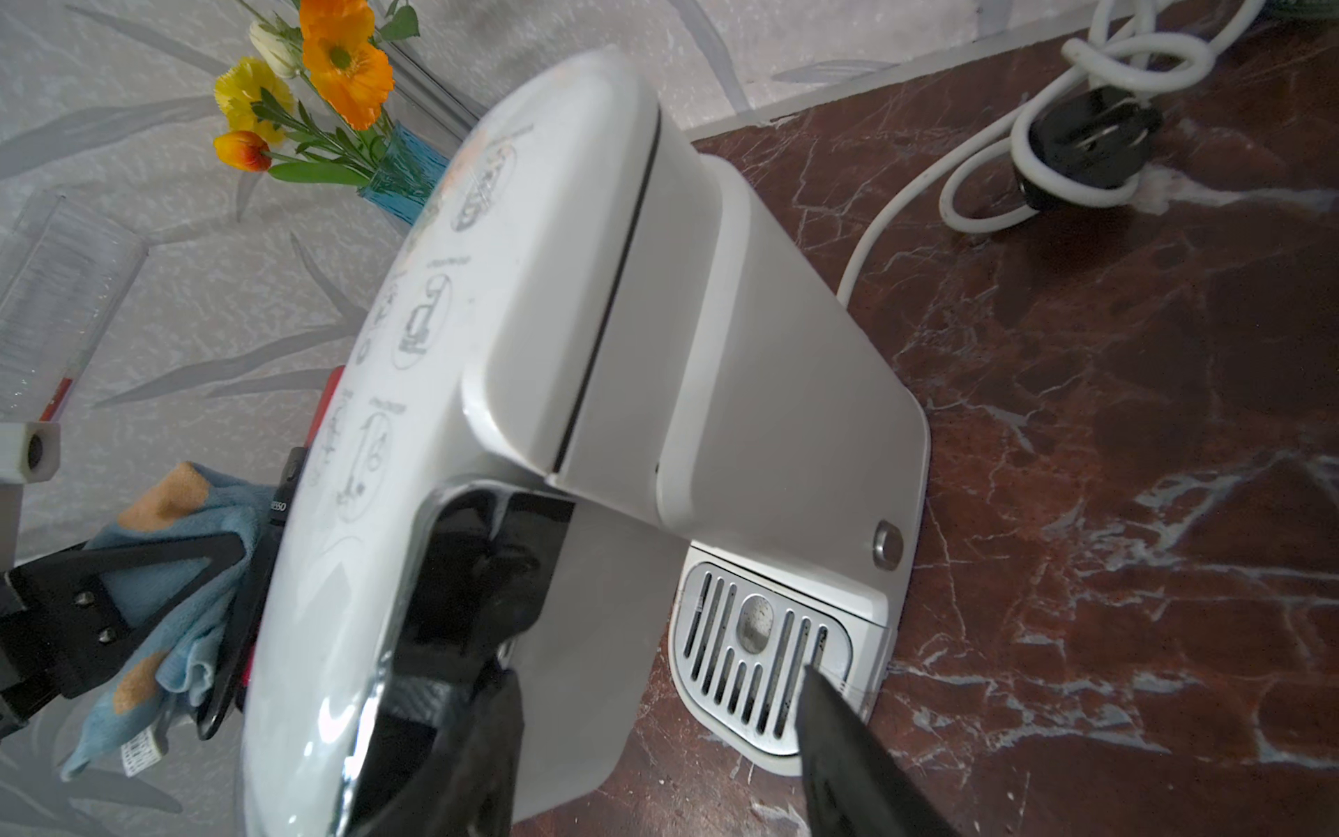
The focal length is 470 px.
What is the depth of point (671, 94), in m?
0.48
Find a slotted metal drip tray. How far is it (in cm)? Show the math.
Position in the image: (750, 637)
Edges: (722, 722), (782, 593)
Apparent size = sqrt((782 - 722)^2 + (722 - 593)^2) = 142 px
Physical size: about 7.2 cm
Depth = focal length * physical size / apparent size = 470 * 7.2 / 142 = 23.8 cm
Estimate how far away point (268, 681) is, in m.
0.11
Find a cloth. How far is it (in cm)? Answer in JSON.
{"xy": [202, 501], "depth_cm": 27.5}
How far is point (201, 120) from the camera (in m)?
0.50
